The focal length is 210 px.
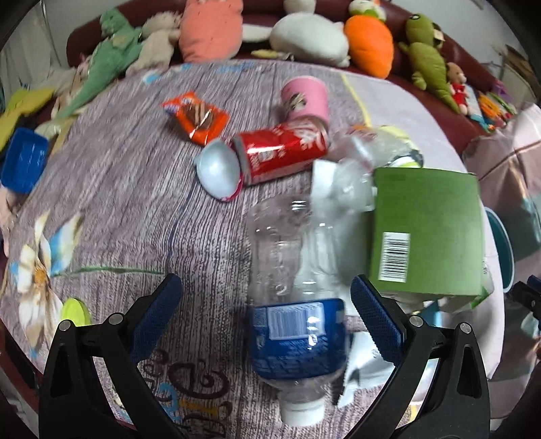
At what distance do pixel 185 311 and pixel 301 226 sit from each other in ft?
0.394

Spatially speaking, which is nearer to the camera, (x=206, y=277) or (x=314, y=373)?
(x=314, y=373)

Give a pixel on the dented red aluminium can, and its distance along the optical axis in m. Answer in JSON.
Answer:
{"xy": [281, 150], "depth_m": 0.186}

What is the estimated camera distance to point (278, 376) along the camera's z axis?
3.54 inches

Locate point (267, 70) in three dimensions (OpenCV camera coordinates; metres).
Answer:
(0.006, -0.342, 0.387)

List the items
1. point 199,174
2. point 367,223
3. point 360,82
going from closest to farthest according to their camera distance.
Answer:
point 367,223
point 199,174
point 360,82

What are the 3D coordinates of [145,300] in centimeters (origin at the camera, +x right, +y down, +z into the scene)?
(-5.3, 3.5, 7.6)

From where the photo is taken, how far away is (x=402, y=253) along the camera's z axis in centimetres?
11.7

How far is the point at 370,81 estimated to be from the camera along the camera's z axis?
399mm

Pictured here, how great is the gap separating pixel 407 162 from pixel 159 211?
27.7cm

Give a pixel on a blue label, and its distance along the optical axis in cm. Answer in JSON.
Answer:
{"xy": [297, 343], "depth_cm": 9.4}

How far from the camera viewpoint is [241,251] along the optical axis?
0.591 ft

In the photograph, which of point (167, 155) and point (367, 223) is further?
point (167, 155)

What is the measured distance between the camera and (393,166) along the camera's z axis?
195mm

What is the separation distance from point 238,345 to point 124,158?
29.0 centimetres

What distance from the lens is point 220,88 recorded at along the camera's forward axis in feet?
1.144

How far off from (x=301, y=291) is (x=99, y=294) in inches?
7.87

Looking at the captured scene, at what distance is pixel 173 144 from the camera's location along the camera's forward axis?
0.254 m

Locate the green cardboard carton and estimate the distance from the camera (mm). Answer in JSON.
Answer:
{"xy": [426, 230], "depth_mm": 112}

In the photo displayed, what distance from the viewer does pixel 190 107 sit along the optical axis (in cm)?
22.7
